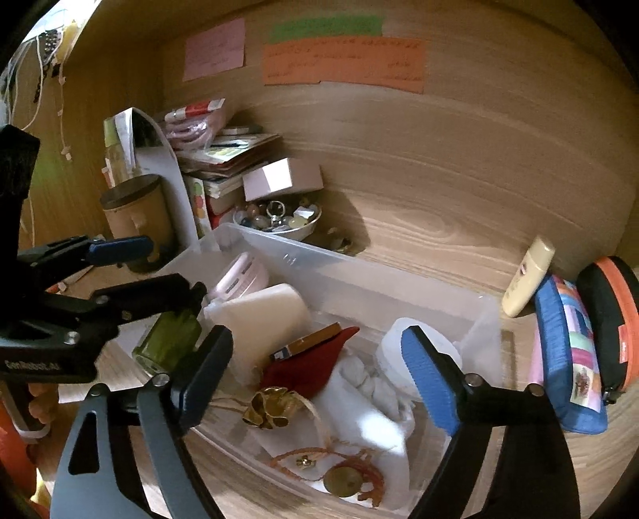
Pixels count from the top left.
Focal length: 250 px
I want to know how far point x=195, y=386 is from the camera. (in centimetres)
Answer: The photo places point x=195, y=386 at a depth of 6.7 cm.
how far away is point x=224, y=295 from the camera in this shot
(in centimetres)
Answer: The camera is separated from point x=224, y=295 by 19.1 cm.
How far away does point x=366, y=459 sit from the point where this was shot, in centimetres?
Answer: From where the picture was taken, point x=366, y=459 is about 10.0 cm away.
Roughly how far is point x=186, y=123 from point x=195, y=386 in the actual scene, in centimetres?
Answer: Straight-line distance, point x=186, y=123 to point x=195, y=386: 31.8 cm.
Checking: how far is point x=294, y=266 from point x=249, y=179, in centimetres?
Answer: The vector from point x=294, y=266 to point x=249, y=179 has a length of 13.1 cm.
Tell me the distance from the viewpoint to point x=249, y=179. (in centimetres)
Answer: The estimated depth of point x=249, y=179 from the camera is 27.3 cm.
